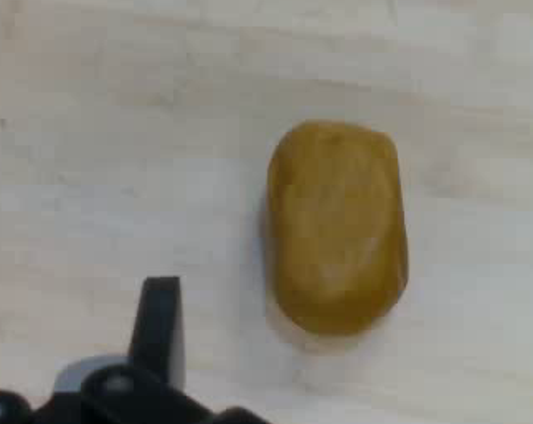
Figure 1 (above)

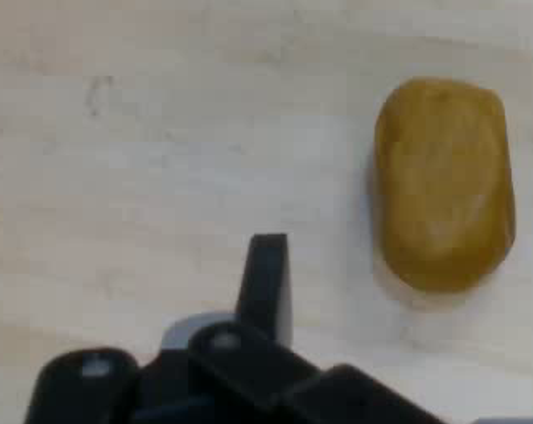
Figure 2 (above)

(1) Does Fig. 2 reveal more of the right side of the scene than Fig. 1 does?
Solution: no
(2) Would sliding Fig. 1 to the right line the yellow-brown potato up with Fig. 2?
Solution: yes
